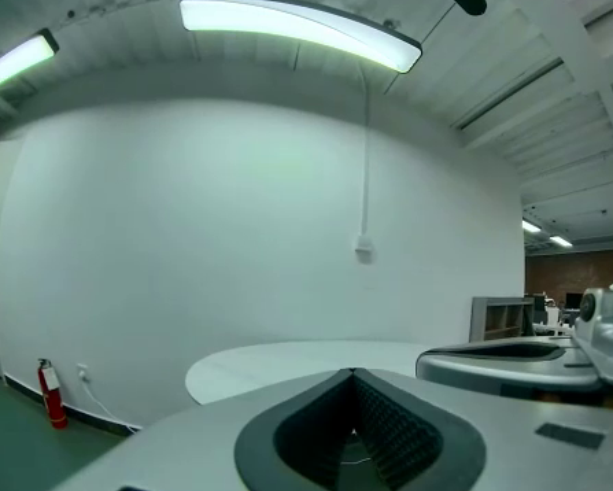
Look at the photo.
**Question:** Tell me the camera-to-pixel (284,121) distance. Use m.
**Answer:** Approximately 1.23 m.

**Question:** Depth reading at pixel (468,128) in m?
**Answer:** Approximately 1.39 m.

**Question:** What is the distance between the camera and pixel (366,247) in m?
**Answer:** Approximately 1.15 m.

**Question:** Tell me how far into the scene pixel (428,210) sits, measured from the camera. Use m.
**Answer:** Approximately 1.29 m.

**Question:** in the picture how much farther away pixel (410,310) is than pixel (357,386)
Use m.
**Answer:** Approximately 1.08 m.

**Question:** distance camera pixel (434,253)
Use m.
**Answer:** Approximately 1.25 m.

